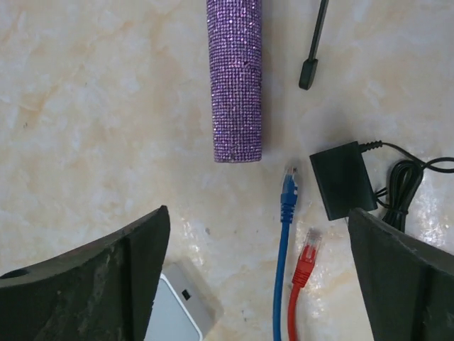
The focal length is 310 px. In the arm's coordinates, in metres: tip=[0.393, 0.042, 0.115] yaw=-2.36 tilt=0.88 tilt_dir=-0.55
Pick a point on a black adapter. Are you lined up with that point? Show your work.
Black adapter: pixel (338, 165)
Where the gripper would land if lowered vertically: (292, 196)
Offset right in the image ≈ 0.035 m
Offset up in the image ≈ 0.023 m
Image right, in the arm's axes = (cos(yaw), sin(yaw)) = (cos(-2.36), sin(-2.36)) = (-0.710, -0.704)
Image up, in the arm's axes = (-sin(yaw), cos(yaw)) = (0.704, -0.710)
Move = offset right × image right + offset up × image up = 0.035 × (-0.710, -0.704) + 0.023 × (0.704, -0.710) = (-0.009, -0.041) m
Target = tip + move = (0.393, 0.042) + (-0.009, -0.041) = (0.384, 0.001) m
Distance to move = √((-0.009)² + (-0.041)²) = 0.042 m
Lined up (within 0.02 m)? 0.042 ≥ 0.02, so no
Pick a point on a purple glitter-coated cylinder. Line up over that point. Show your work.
Purple glitter-coated cylinder: pixel (234, 14)
Where the gripper would land if lowered vertically: (292, 196)
Offset right in the image ≈ -0.034 m
Offset up in the image ≈ 0.126 m
Image right, in the arm's axes = (cos(yaw), sin(yaw)) = (cos(-2.36), sin(-2.36)) = (-0.710, -0.704)
Image up, in the arm's axes = (-sin(yaw), cos(yaw)) = (0.704, -0.710)
Move = offset right × image right + offset up × image up = -0.034 × (-0.710, -0.704) + 0.126 × (0.704, -0.710) = (0.113, -0.066) m
Target = tip + move = (0.393, 0.042) + (0.113, -0.066) = (0.506, -0.024) m
Distance to move = √(0.113² + (-0.066)²) = 0.131 m
Already lined up (within 0.02 m)? 0.131 ≥ 0.02, so no
